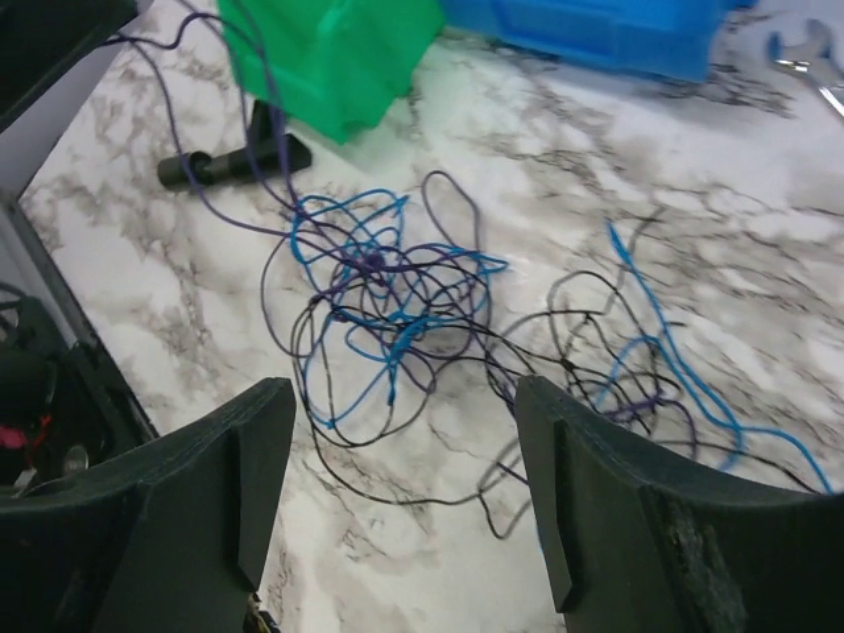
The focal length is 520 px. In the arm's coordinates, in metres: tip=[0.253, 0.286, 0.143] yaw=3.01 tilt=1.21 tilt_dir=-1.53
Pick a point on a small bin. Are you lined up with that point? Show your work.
Small bin: pixel (625, 36)
Going straight down, the gripper lands at: (520, 426)
Error right in the picture ≈ 0.074 m
Error up in the picture ≈ 0.166 m
Picture right, in the arm's axes = (cos(yaw), sin(yaw)) = (cos(3.01), sin(3.01)) = (-0.991, 0.131)
Picture up, in the arm's axes = (-sin(yaw), cos(yaw)) = (-0.131, -0.991)
Move = error right × picture right + error up × picture up = 0.074 × (-0.991, 0.131) + 0.166 × (-0.131, -0.991) = (-0.095, -0.155) m
New position = tip + move = (0.253, 0.286) + (-0.095, -0.155) = (0.158, 0.131) m
Distance to move = √((-0.095)² + (-0.155)²) = 0.182 m
Lined up (within 0.02 m)? 0.182 ≥ 0.02, so no
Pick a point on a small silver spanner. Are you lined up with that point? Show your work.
Small silver spanner: pixel (810, 60)
Going straight down, the gripper lands at: (520, 426)
Error right in the picture ≈ 0.151 m
Error up in the picture ≈ 0.160 m
Picture right, in the arm's axes = (cos(yaw), sin(yaw)) = (cos(3.01), sin(3.01)) = (-0.991, 0.131)
Picture up, in the arm's axes = (-sin(yaw), cos(yaw)) = (-0.131, -0.991)
Move = error right × picture right + error up × picture up = 0.151 × (-0.991, 0.131) + 0.160 × (-0.131, -0.991) = (-0.171, -0.139) m
New position = tip + move = (0.253, 0.286) + (-0.171, -0.139) = (0.082, 0.147) m
Distance to move = √((-0.171)² + (-0.139)²) = 0.220 m
Lined up (within 0.02 m)? 0.220 ≥ 0.02, so no
